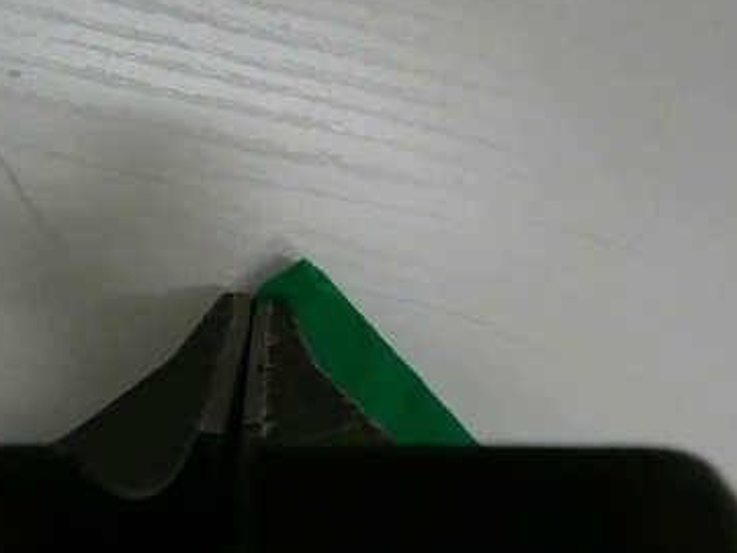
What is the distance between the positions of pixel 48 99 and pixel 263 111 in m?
0.04

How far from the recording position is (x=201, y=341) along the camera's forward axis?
0.12 metres

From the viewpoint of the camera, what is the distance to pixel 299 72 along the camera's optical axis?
151 mm

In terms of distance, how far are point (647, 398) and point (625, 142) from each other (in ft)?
0.18

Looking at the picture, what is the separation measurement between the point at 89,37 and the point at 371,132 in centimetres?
5.6

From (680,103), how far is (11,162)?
5.34 inches

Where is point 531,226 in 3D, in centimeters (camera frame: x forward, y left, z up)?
(16.9, -3.3, 1.1)

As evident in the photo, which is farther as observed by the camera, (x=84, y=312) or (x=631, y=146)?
(x=631, y=146)

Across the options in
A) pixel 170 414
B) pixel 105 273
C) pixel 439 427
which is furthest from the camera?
pixel 439 427

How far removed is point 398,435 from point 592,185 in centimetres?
6.5

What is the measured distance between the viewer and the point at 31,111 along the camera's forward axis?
139 millimetres

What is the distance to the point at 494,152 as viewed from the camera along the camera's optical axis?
0.540 ft

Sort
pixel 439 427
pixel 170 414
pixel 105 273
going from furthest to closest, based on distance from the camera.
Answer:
pixel 439 427
pixel 105 273
pixel 170 414

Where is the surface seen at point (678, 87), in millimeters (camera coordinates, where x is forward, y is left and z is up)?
(173, -65, 40)

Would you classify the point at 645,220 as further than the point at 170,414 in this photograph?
Yes

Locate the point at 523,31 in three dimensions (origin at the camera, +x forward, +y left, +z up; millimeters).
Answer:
(162, -31, 49)

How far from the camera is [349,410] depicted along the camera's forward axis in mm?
93

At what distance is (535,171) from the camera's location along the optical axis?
168 millimetres

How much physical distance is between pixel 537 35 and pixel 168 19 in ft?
0.24

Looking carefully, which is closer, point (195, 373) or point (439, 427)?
point (195, 373)

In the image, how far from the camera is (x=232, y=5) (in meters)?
0.15

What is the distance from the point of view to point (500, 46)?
0.16 metres

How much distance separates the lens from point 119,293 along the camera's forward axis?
149 mm
